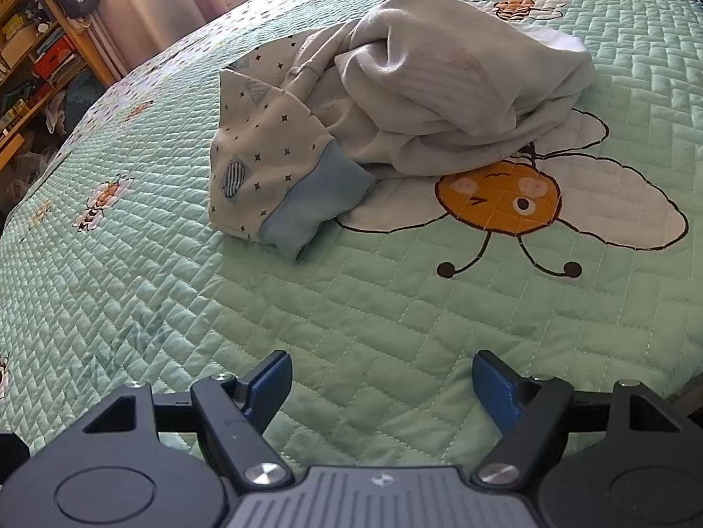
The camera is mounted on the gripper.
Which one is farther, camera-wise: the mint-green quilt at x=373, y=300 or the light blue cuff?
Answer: the light blue cuff
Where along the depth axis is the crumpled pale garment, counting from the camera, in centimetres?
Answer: 17.7cm
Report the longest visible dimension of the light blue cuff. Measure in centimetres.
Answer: 6.7cm
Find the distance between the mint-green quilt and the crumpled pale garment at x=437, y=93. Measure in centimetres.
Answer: 10.4cm
